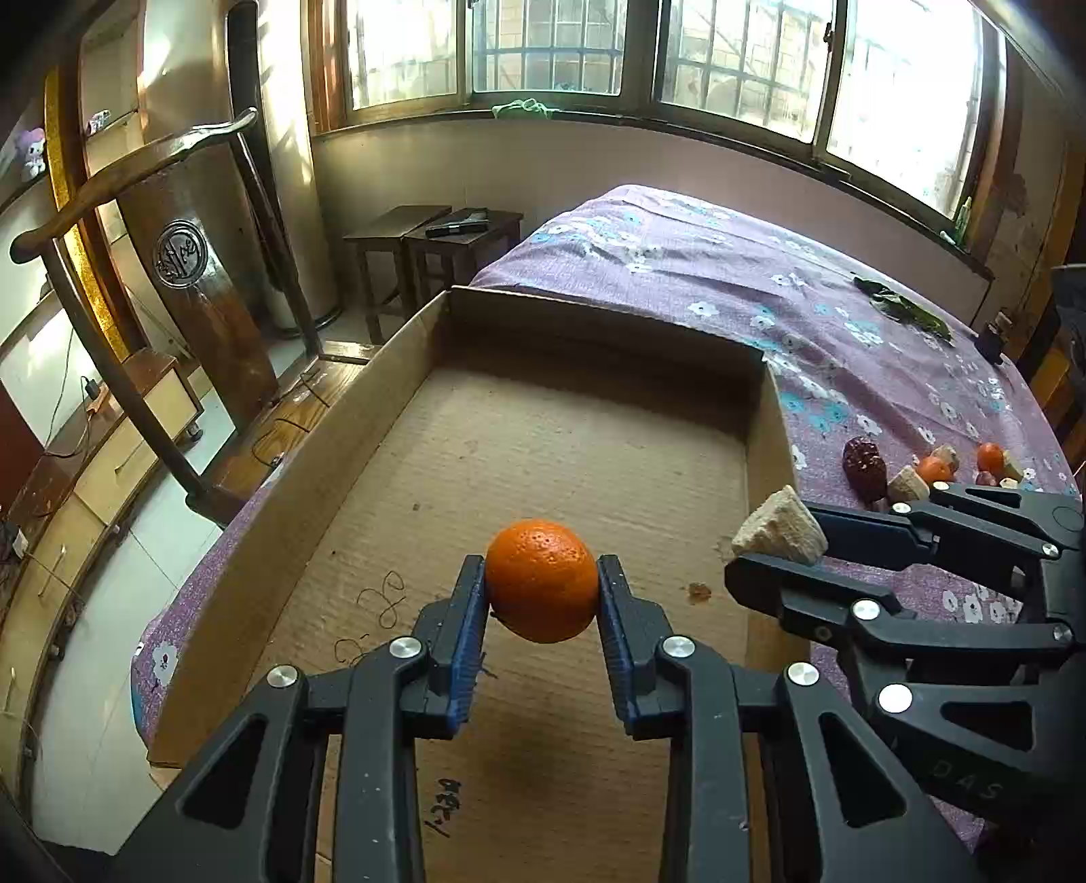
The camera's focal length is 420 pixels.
Let's figure out how wide the orange located at <541, 571> is.
Answer:
3.0 centimetres
which one is more distant the orange located at <541, 571> or the shallow brown cardboard tray
Answer:
The shallow brown cardboard tray
